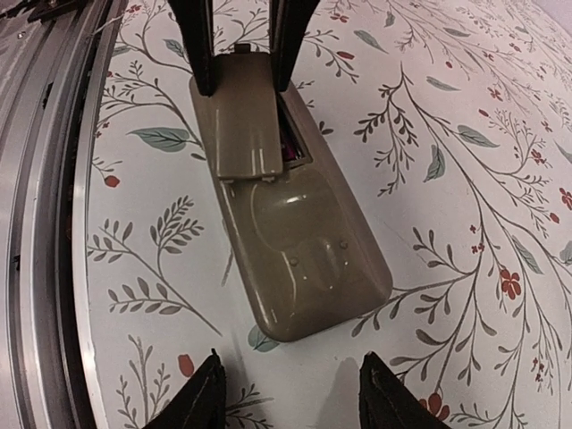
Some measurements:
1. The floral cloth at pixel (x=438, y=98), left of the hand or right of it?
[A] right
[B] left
A
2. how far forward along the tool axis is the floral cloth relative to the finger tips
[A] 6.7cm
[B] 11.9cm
B
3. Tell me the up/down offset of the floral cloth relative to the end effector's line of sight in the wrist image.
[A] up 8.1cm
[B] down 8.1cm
A
